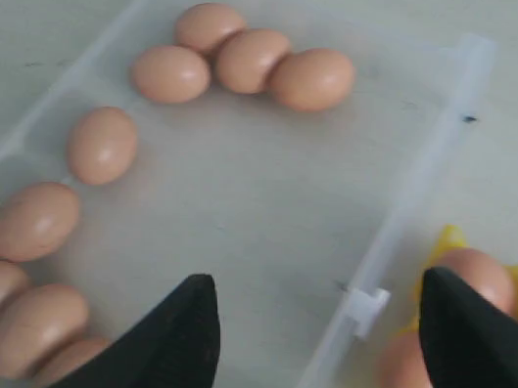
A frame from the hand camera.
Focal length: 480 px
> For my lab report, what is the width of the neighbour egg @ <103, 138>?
43 mm
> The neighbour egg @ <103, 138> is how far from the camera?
316 mm
